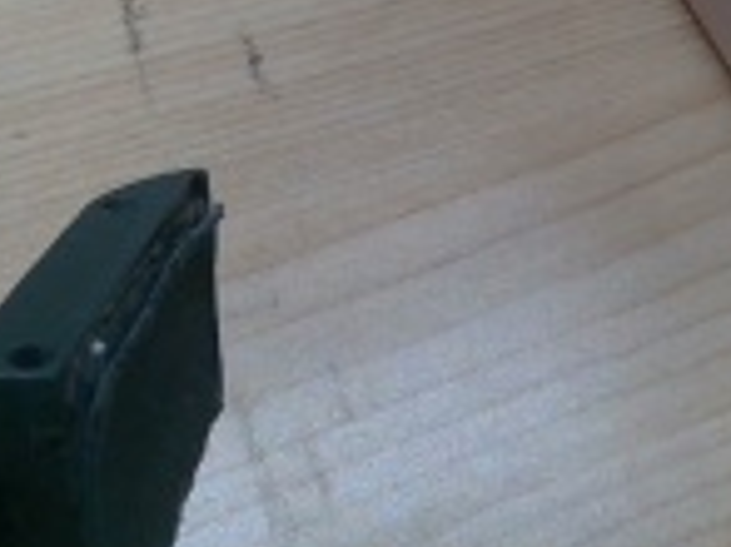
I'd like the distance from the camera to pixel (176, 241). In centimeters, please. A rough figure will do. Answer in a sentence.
It's about 9 centimeters away.
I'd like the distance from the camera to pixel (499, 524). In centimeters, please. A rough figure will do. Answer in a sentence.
It's about 17 centimeters away.
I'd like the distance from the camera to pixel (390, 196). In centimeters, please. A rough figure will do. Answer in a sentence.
It's about 19 centimeters away.
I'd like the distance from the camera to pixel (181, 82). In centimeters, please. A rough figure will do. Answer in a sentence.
It's about 20 centimeters away.
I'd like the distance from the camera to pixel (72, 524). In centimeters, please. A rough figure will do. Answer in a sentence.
It's about 7 centimeters away.
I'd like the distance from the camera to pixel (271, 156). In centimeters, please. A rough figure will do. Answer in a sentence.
It's about 20 centimeters away.
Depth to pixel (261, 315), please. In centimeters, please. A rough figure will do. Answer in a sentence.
Its depth is about 18 centimeters.
